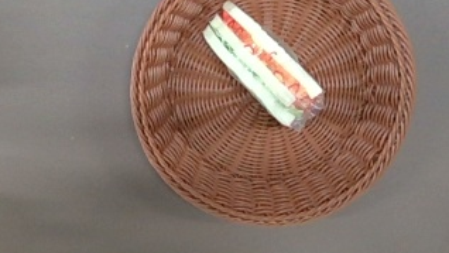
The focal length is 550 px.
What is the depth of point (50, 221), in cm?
65.6
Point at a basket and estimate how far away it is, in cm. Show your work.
Location: (242, 167)
Edge pixels: (132, 85), (414, 85)
Size in the image = 414 - 132 = 282 px
True size ~ 29.1 cm
Distance = focal length * true size / size in the image = 550 * 29.1 / 282 = 56.8 cm
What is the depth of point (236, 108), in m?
0.61
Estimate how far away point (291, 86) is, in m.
0.50
